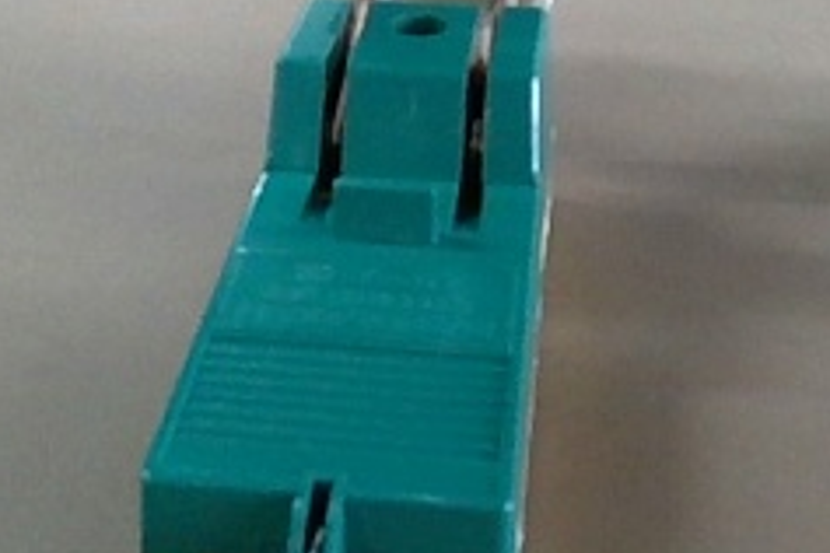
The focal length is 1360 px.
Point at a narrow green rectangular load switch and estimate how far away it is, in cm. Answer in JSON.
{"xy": [337, 470], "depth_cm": 15.6}
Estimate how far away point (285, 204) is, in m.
0.20
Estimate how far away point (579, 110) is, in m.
0.30
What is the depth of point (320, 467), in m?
0.16
